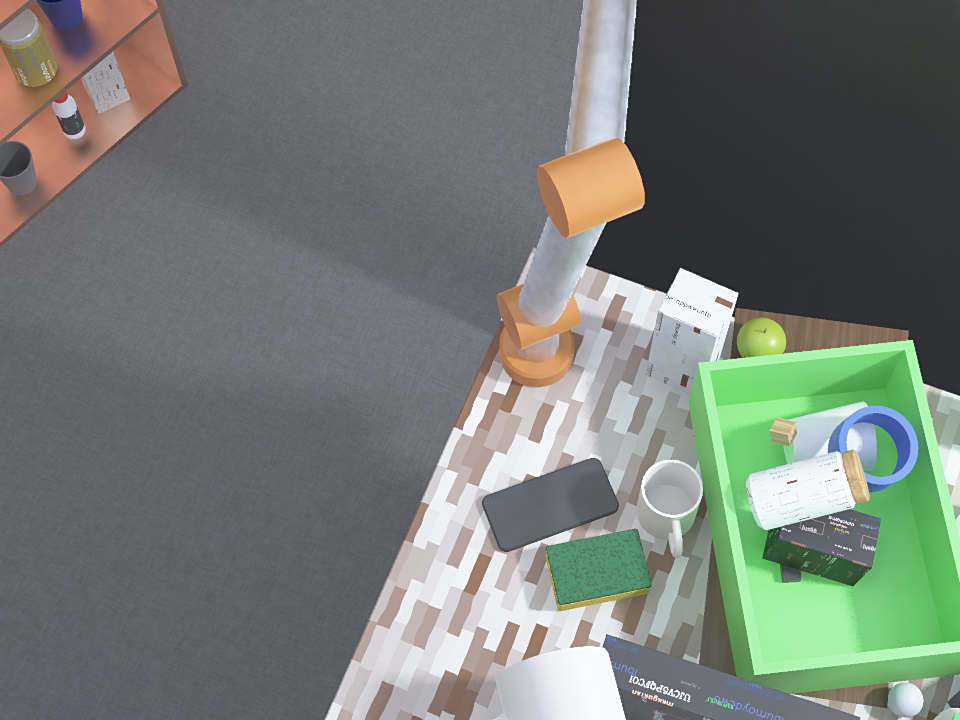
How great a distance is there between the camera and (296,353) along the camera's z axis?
3162 millimetres

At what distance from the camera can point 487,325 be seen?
3.18 metres

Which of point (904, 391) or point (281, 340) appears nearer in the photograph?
point (904, 391)

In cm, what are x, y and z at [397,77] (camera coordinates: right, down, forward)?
(-16.7, -57.3, 341.1)

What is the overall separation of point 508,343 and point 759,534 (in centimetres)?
39.0

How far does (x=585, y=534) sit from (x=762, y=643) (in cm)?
24.7

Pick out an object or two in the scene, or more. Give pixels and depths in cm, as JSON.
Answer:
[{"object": "sponge", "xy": [598, 569], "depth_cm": 200.0}, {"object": "jar", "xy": [807, 489], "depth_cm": 189.7}]

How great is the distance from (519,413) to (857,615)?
47.9cm

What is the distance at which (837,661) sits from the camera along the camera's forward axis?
1.86 m

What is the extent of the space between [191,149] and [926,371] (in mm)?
1528

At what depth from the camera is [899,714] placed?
1935 mm

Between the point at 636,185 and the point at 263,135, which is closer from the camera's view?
the point at 636,185

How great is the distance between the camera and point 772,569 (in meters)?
2.03

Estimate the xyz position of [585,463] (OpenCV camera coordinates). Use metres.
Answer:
(0.131, 0.128, 2.082)

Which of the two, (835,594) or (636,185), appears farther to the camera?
(835,594)

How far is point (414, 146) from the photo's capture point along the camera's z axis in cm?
334.4

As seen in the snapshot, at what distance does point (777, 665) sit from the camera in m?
1.86

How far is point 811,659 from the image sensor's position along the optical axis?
1864 millimetres
